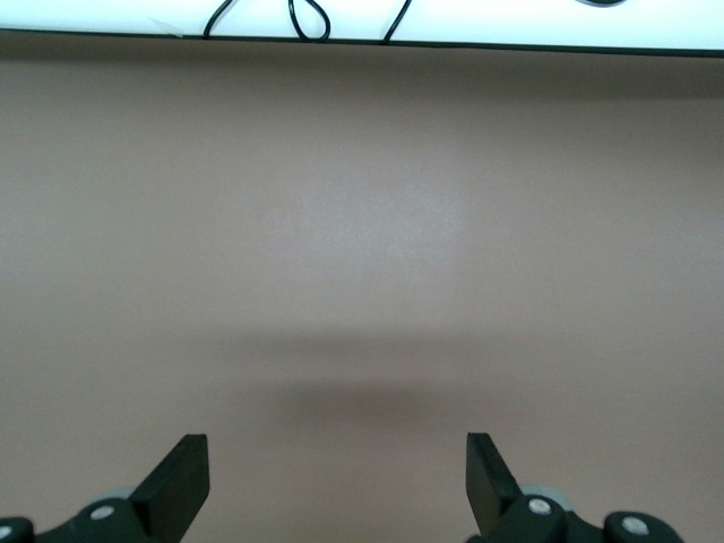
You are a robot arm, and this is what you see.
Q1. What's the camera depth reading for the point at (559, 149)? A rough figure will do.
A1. It's 21 inches away.

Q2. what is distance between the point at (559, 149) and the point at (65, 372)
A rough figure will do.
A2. approx 26 inches

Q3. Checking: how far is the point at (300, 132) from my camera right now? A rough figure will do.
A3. It's roughly 21 inches from the lens.

